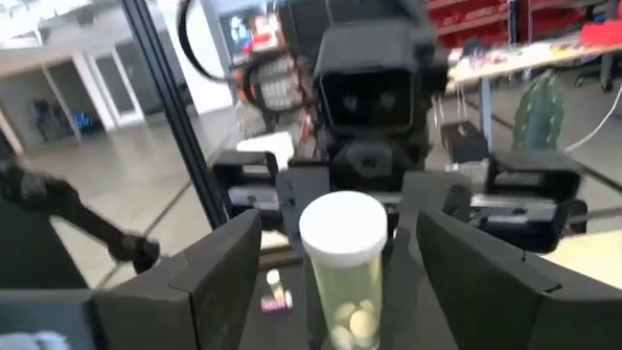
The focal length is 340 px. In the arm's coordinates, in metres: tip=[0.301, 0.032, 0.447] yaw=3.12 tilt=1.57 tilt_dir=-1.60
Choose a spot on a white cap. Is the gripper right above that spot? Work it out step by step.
White cap: at (344, 217)
Where the gripper would land: (338, 223)
Error right in the image ≈ 0.003 m
Error up in the image ≈ 0.003 m
Image right, in the arm's axes = (cos(yaw), sin(yaw)) = (cos(3.12), sin(3.12)) = (-1.000, 0.022)
Image up, in the arm's axes = (-sin(yaw), cos(yaw)) = (-0.022, -1.000)
Move = error right * image right + error up * image up = 0.003 * (-1.000, 0.022) + 0.003 * (-0.022, -1.000) = (-0.003, -0.003) m
Target = tip + move = (0.301, 0.032) + (-0.003, -0.003) = (0.298, 0.029) m
Length of the move = sqrt((-0.003)^2 + (-0.003)^2) = 0.004 m
Lined up (within 0.02 m)? 0.004 < 0.02, so yes
